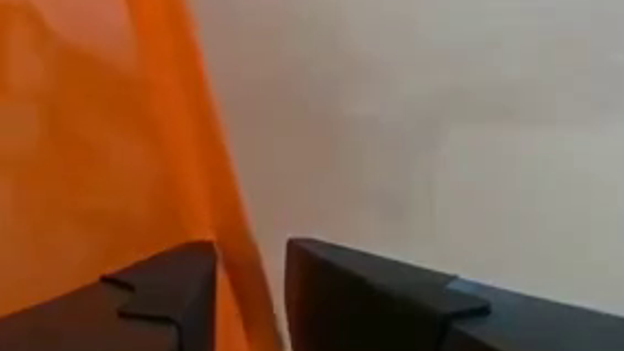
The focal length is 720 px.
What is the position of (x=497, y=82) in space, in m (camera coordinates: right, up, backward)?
(0.038, 0.020, -0.162)

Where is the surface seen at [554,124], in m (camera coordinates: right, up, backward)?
(0.051, 0.011, -0.165)

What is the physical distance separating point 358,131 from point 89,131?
0.062 meters

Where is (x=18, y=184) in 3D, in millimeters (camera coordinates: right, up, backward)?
(-70, -2, -163)

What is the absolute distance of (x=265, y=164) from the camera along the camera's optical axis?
0.529 feet

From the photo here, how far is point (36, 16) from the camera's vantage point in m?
0.156

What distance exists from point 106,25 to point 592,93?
0.106 meters

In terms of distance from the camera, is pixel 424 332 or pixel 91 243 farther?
pixel 91 243

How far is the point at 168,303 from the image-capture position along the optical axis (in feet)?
0.250

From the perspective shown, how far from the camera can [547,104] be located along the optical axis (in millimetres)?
164

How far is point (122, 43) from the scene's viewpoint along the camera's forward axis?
6.24 inches

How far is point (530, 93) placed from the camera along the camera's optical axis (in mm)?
163

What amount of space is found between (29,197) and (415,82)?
0.305ft

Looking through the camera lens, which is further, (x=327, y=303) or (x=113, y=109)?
(x=113, y=109)

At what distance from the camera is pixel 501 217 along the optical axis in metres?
0.169

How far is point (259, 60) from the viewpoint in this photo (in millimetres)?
156

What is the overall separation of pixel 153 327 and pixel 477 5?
0.379ft

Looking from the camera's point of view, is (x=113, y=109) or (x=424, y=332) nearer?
(x=424, y=332)

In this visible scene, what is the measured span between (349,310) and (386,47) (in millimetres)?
85

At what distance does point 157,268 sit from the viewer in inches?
3.57

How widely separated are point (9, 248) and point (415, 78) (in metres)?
0.103
